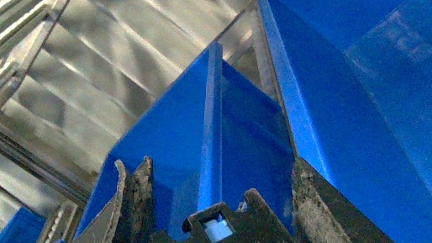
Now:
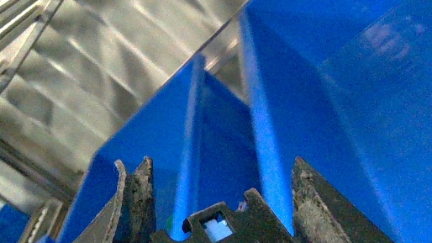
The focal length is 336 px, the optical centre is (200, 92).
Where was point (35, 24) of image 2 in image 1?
[44, 23]
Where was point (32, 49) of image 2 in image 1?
[42, 49]
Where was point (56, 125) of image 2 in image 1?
[69, 126]
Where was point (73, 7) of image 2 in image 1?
[82, 5]
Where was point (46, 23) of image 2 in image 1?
[55, 22]
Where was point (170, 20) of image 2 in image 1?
[181, 14]
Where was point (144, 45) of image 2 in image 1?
[155, 40]
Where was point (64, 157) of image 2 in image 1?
[78, 158]
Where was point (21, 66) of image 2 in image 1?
[32, 66]
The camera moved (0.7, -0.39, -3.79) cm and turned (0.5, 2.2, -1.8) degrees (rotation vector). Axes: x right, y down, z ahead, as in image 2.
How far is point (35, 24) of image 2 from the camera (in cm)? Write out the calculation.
Same point in image 1: (44, 23)
Lens distortion: small
With the camera's turn undone = (44, 23) rotated by (-0.5, -2.2, 1.8) degrees = (31, 20)
Disparity in x = 31 - 35 = -4 px, too small to triangulate
Depth ≈ 96.9 cm
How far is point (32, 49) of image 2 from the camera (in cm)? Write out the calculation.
Same point in image 1: (42, 49)
Lens distortion: small
With the camera's turn undone = (42, 49) rotated by (-0.5, -2.2, 1.8) degrees = (28, 46)
Disparity in x = 28 - 32 = -4 px, too small to triangulate
Depth ≈ 103.4 cm
